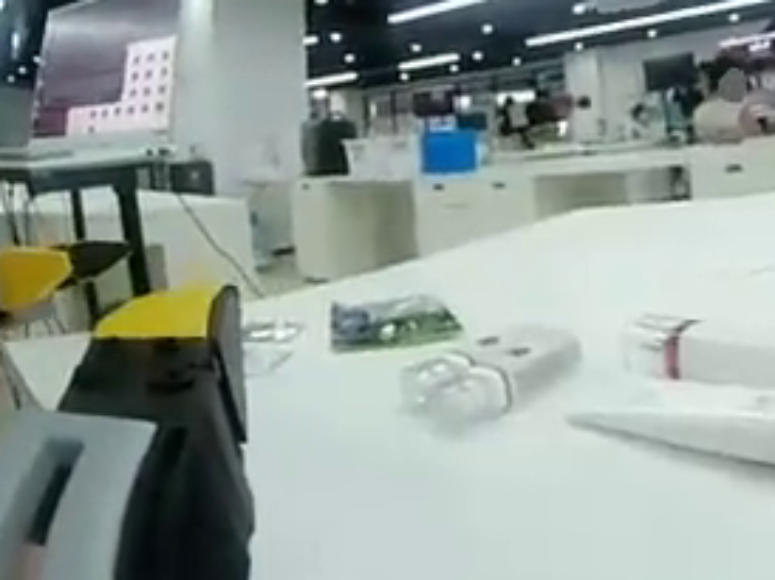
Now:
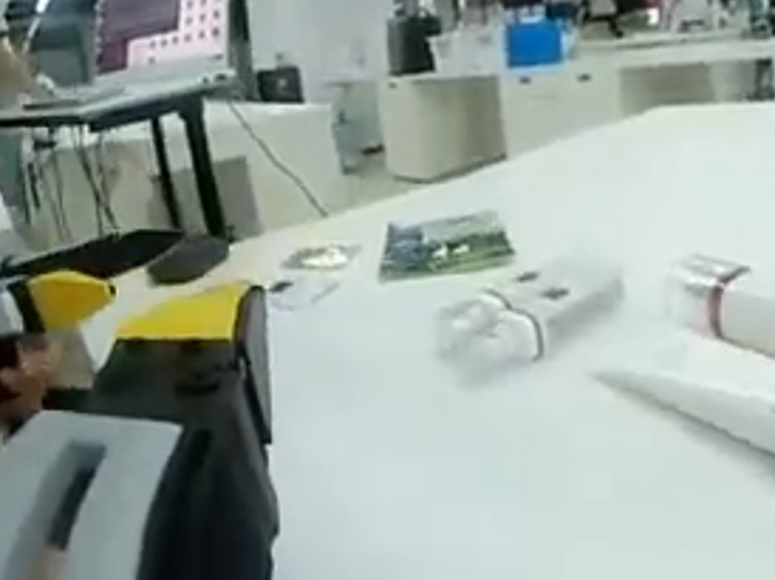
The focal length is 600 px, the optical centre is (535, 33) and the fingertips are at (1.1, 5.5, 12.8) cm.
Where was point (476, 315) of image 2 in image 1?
[442, 372]
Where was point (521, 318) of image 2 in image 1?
[489, 372]
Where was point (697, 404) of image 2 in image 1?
[680, 431]
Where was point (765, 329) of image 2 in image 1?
[725, 367]
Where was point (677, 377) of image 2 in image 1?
[655, 411]
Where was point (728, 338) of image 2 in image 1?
[694, 379]
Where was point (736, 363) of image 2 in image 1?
[712, 395]
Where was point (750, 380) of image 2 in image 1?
[724, 404]
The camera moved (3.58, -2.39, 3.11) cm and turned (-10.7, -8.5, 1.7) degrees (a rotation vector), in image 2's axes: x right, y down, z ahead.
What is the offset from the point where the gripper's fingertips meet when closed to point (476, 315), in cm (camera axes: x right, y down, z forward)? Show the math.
In image 1: (442, 372)
Lens distortion: too large to triangulate
Estimated depth ≈ 33.2 cm
Right of the camera ≈ -3.6 cm
Down from the camera ≈ 17.1 cm
From the fingertips = (right, down, depth) - fingertips = (-3.6, 17.1, 33.2) - (1.1, 5.5, 12.8) = (-4.7, 11.6, 20.4) cm
Would closing now pinch that exact spot? no
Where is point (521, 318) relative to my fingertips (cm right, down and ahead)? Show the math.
In image 1: (489, 372)
Lens distortion: too large to triangulate
Estimated depth ≈ 31.8 cm
Right of the camera ≈ -0.8 cm
Down from the camera ≈ 16.5 cm
From the fingertips = (right, down, depth) - fingertips = (-0.8, 16.5, 31.8) - (1.1, 5.5, 12.8) = (-1.9, 11.0, 19.0) cm
Would closing now pinch that exact spot? no
